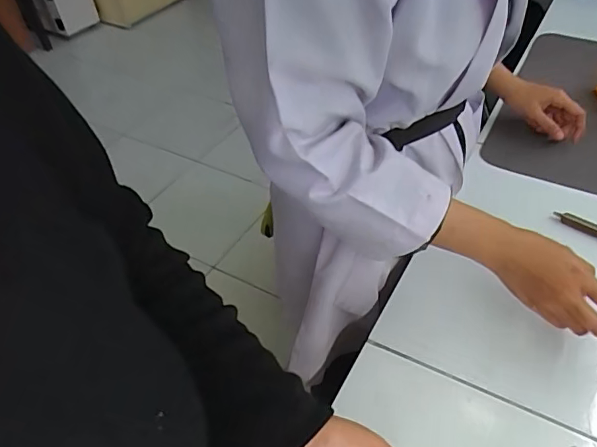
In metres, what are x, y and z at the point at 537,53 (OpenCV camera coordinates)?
(0.518, -0.370, 1.035)

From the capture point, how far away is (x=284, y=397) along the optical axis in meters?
0.332

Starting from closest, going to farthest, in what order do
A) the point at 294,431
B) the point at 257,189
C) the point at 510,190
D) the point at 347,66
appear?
the point at 294,431, the point at 347,66, the point at 510,190, the point at 257,189

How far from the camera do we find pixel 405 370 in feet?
1.680

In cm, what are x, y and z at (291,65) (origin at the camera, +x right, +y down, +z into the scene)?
(-0.5, -12.1, 38.4)

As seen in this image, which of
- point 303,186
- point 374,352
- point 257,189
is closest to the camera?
point 303,186

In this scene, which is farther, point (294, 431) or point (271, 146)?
point (271, 146)

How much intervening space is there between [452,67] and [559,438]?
1.156 ft

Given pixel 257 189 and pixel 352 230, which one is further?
pixel 257 189

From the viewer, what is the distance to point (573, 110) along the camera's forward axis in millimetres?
698

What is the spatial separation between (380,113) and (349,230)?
0.121 m

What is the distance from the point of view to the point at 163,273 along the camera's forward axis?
35.9 centimetres

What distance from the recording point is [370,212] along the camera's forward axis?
446mm

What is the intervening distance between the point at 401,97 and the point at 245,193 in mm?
1414

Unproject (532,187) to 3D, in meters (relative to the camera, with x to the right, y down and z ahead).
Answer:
(0.333, -0.052, 0.684)

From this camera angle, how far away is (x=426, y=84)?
0.442 meters

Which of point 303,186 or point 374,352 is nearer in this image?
point 303,186

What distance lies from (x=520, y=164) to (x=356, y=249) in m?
0.337

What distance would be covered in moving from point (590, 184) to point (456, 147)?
9.13 inches

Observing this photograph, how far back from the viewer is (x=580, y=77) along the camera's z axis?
1064mm

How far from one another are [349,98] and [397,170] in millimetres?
80

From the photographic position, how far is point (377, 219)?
451 millimetres

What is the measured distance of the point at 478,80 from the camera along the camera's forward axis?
48.3cm
